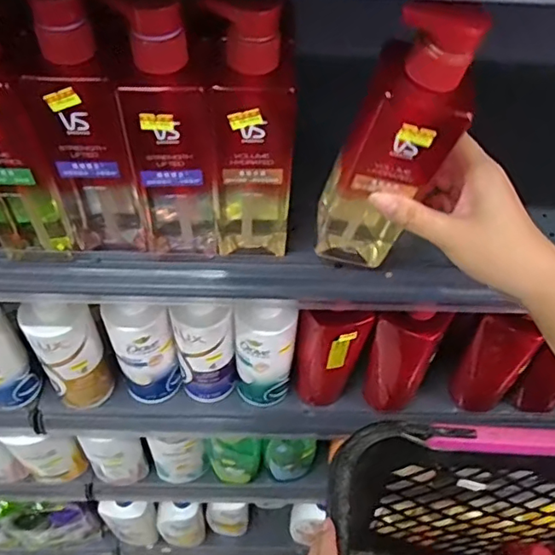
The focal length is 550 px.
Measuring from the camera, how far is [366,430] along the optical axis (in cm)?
63.4

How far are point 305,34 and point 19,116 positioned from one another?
392mm

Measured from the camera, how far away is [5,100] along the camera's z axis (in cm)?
35.8

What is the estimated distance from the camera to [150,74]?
0.361m

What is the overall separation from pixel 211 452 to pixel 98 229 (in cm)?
55.5

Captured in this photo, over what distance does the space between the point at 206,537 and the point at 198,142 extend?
111.0 cm

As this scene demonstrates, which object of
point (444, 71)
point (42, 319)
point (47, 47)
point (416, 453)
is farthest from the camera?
point (416, 453)

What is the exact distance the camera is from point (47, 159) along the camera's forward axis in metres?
0.401

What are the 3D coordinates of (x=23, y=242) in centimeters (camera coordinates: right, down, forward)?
(-22.3, -3.1, 48.4)

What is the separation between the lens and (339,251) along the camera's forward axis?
0.463 meters

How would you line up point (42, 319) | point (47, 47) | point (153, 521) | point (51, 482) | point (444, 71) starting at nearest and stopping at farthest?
1. point (444, 71)
2. point (47, 47)
3. point (42, 319)
4. point (51, 482)
5. point (153, 521)

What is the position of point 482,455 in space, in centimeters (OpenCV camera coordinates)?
(24.7, 21.5, 66.4)

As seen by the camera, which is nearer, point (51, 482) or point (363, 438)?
point (363, 438)

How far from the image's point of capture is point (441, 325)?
625 mm

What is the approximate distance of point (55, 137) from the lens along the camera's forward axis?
386 mm

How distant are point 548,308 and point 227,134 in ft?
0.816

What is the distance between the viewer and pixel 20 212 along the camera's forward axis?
46.3 cm

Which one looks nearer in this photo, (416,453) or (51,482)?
(416,453)

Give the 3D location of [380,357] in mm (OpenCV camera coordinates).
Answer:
(135, 105, 720)

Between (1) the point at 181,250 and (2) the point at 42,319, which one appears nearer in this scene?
(1) the point at 181,250

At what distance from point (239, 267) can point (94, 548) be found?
3.336 ft

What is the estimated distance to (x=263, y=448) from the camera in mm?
938

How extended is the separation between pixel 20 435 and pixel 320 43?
2.372 ft
